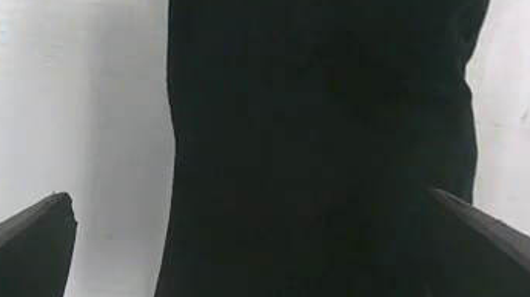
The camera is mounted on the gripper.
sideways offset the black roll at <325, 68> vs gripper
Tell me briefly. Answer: 2.2 centimetres right to line up with the black roll at <325, 68>.
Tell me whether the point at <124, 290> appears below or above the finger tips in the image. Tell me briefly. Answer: The point at <124, 290> appears below the finger tips in the image.
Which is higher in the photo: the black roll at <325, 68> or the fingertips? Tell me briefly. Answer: In the photo, the black roll at <325, 68> appears higher than the fingertips.
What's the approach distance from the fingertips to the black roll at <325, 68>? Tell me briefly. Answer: Looks like 3.6 centimetres.
